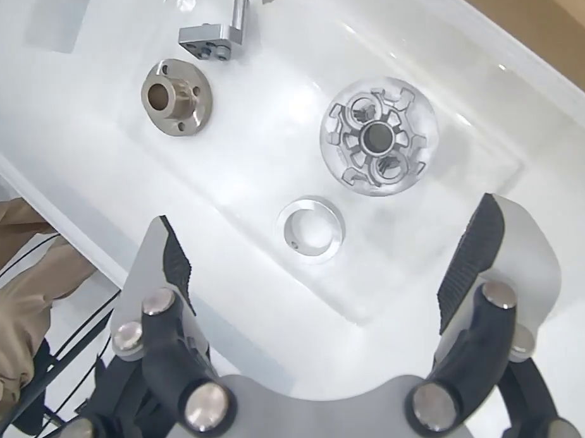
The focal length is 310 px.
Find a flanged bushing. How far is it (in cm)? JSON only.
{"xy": [177, 98], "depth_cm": 21.6}
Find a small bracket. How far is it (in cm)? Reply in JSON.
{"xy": [218, 31], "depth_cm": 19.2}
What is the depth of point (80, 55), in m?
0.249
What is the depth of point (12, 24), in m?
0.262
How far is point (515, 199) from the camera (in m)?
0.196
